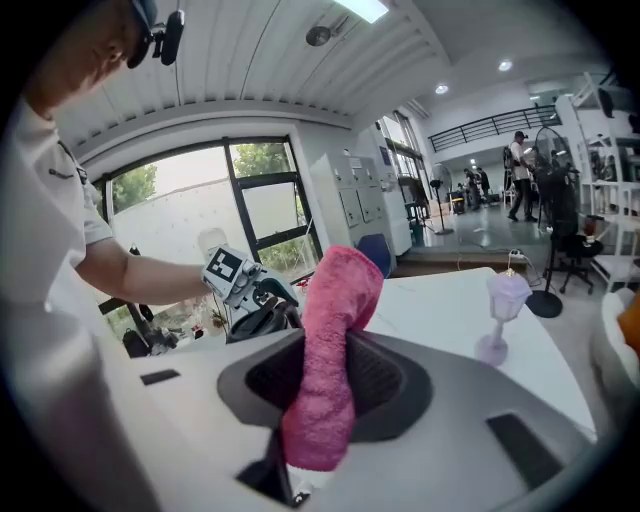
[request] Determine whether the point at <407, 240> or the pink cloth near <329, 340> is closer to the camera.
[reply] The pink cloth near <329, 340>.
[request] The point at <318, 335> or the point at <239, 166>, which one's closer?
[reply] The point at <318, 335>.
[request] I'm trying to tell which is farther from the camera, the point at <246, 265> or the point at <270, 224>.
[reply] The point at <270, 224>.
[request] please estimate depth for the point at <324, 228>
Measure in feet.
[reply] Roughly 6.7 ft.
[request] how far apart the pink cloth near <329, 340> and the point at <343, 119>
Measure in feet.
[reply] Roughly 10.5 ft.
